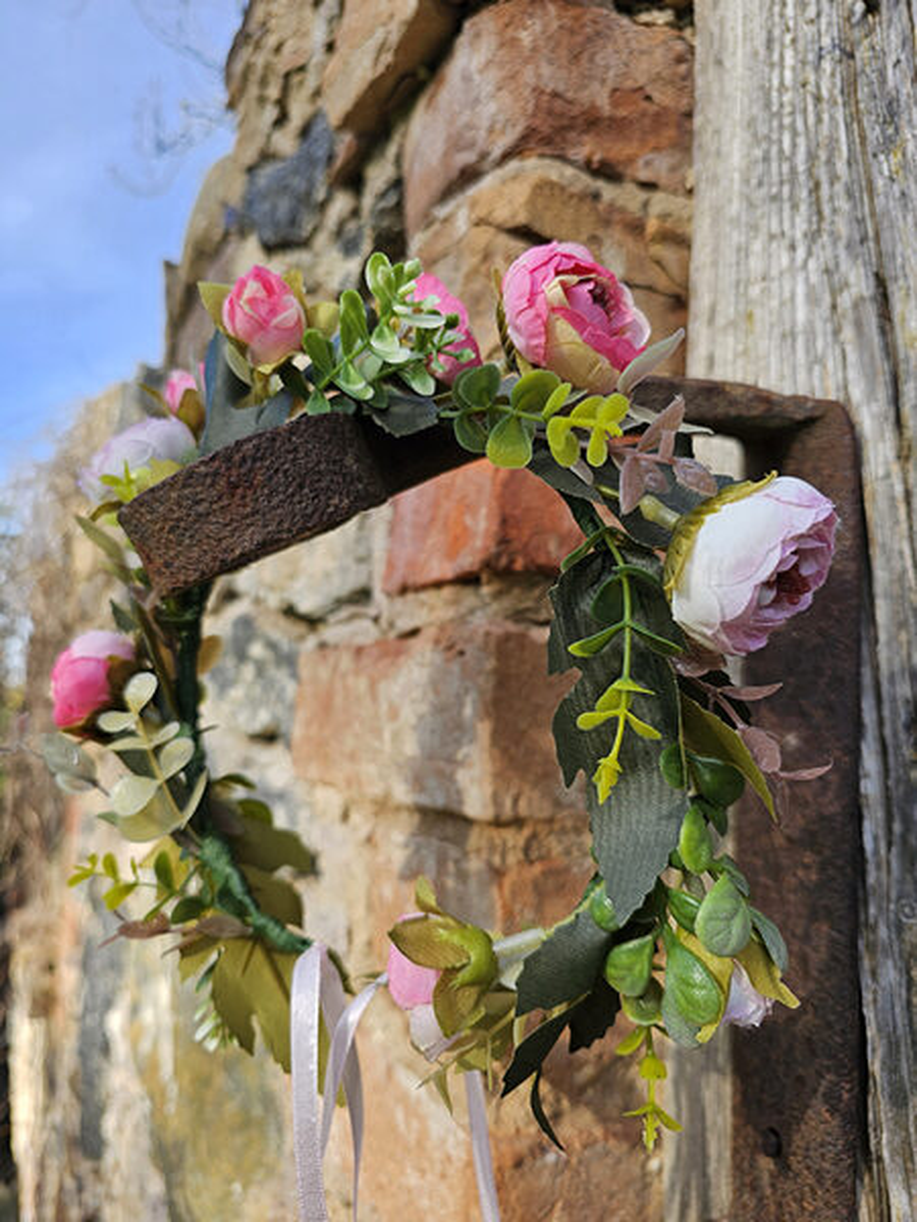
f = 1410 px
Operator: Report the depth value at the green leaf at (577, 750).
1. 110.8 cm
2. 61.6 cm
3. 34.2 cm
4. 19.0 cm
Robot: 3.
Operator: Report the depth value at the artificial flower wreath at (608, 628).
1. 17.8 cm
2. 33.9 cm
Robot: 2.
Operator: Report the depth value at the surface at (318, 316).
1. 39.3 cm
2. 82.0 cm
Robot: 1.
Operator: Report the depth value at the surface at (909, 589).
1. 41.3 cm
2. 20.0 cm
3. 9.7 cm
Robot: 1.
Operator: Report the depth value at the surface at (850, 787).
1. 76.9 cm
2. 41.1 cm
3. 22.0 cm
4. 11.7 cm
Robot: 2.
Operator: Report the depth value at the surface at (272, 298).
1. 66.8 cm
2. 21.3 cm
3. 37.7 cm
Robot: 3.
